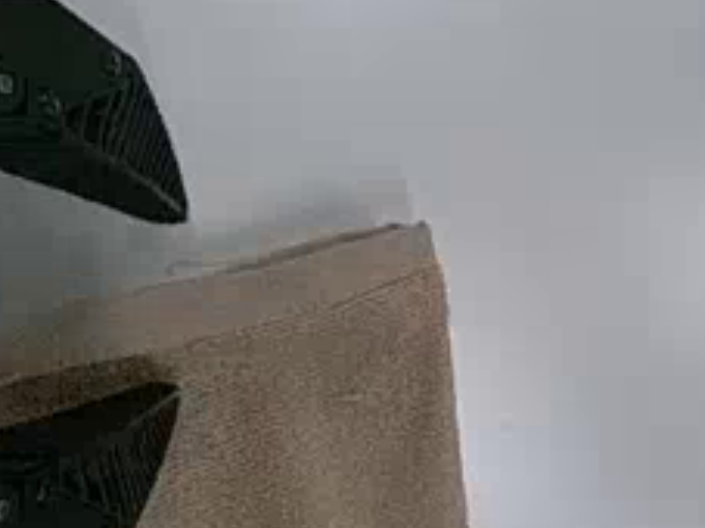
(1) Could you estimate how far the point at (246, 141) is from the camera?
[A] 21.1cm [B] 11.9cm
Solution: [A] 21.1cm
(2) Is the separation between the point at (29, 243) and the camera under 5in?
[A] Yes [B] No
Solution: [B] No
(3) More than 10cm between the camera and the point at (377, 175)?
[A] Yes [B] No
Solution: [A] Yes
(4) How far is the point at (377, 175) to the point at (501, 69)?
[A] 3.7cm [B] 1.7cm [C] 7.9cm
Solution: [C] 7.9cm
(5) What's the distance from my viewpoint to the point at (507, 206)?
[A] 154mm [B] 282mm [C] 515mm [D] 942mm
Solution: [B] 282mm
